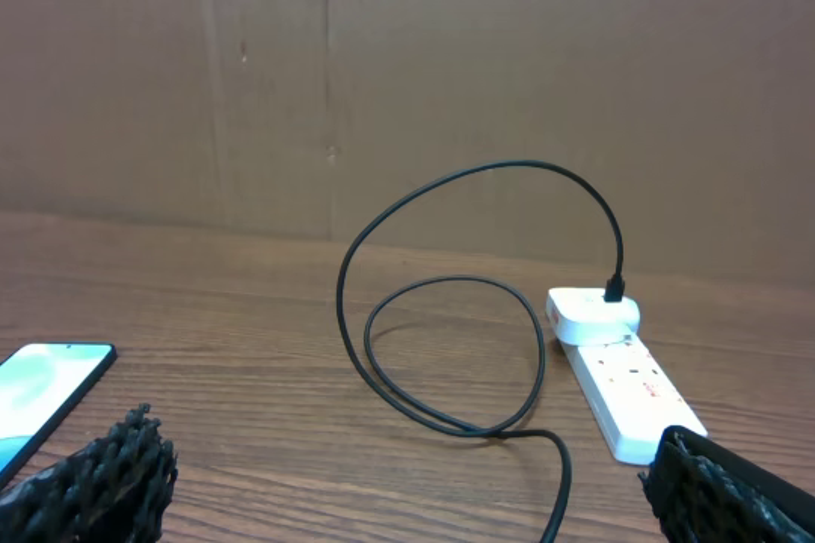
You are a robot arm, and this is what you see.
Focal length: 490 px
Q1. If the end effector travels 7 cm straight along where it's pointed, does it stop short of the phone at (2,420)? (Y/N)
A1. Y

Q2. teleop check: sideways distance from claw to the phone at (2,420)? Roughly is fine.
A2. Roughly 28 cm left for the phone at (2,420).

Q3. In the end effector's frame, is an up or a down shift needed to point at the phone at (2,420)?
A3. Move down.

